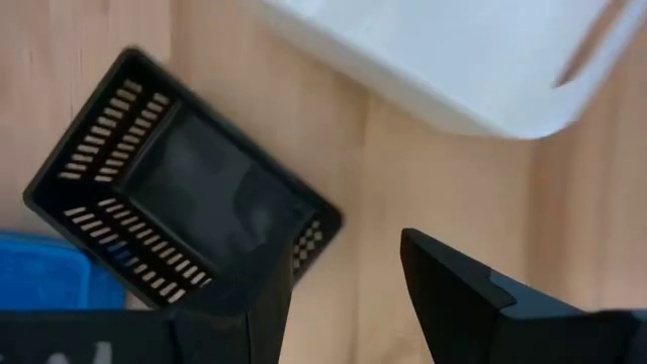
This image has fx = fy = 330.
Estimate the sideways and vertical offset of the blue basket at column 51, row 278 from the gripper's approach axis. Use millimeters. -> Move 183 millimeters to the left and 73 millimeters down.
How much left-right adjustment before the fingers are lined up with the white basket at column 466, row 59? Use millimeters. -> It's 85 millimeters to the right.
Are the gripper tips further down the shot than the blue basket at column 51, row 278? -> No.
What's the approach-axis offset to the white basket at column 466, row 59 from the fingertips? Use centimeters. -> Around 13.9 centimeters forward.
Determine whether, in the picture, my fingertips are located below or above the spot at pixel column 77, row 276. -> The fingertips appear above the spot at pixel column 77, row 276 in the picture.
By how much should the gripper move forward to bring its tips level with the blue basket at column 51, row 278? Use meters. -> 0.078 meters along the approach axis.
